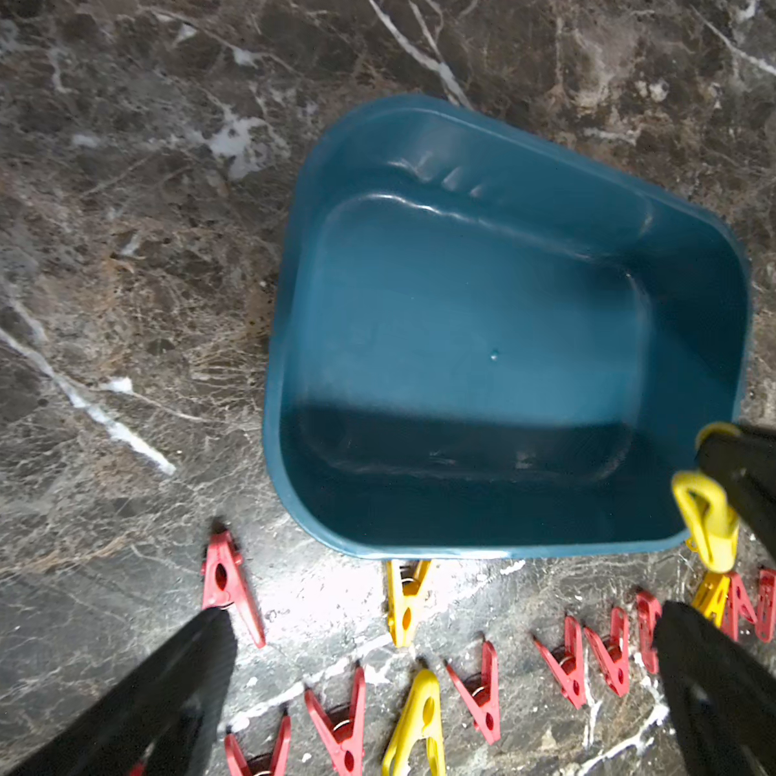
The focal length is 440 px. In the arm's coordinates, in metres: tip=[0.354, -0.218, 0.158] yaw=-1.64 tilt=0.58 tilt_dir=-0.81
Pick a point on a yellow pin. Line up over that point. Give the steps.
Yellow pin: at (703, 518)
Spot straight below the gripper: (331, 472)
Error right in the image ≈ 0.131 m
Error up in the image ≈ -0.008 m
Image right, in the arm's axes = (cos(yaw), sin(yaw)) = (cos(-1.64), sin(-1.64)) = (-0.069, -0.998)
Image up, in the arm's axes = (-sin(yaw), cos(yaw)) = (0.998, -0.069)
Move = error right × image right + error up × image up = 0.131 × (-0.069, -0.998) + (-0.008) × (0.998, -0.069) = (-0.017, -0.130) m
Goal = tip + move = (0.354, -0.218) + (-0.017, -0.130) = (0.337, -0.348) m
Length of the move = √((-0.017)² + (-0.130)²) = 0.131 m
Lined up before moving (within 0.02 m)? 0.131 ≥ 0.02, so no
